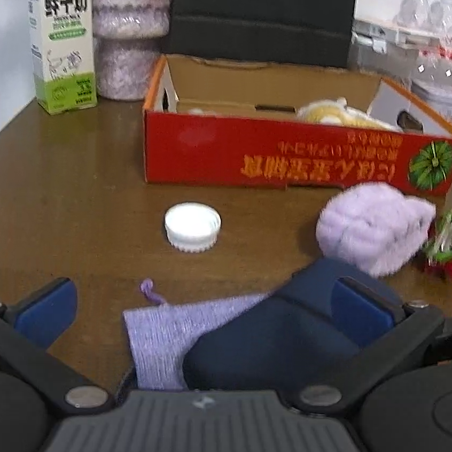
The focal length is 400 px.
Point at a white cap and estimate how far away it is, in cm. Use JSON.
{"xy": [191, 225], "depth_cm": 28.7}
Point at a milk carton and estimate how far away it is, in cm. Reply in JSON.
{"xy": [59, 29], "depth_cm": 45.5}
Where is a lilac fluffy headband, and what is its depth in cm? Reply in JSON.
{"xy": [372, 233], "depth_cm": 24.5}
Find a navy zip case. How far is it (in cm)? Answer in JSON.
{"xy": [276, 342], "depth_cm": 16.8}
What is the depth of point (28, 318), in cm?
10.0
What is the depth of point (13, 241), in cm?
27.9
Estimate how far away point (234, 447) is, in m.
0.048
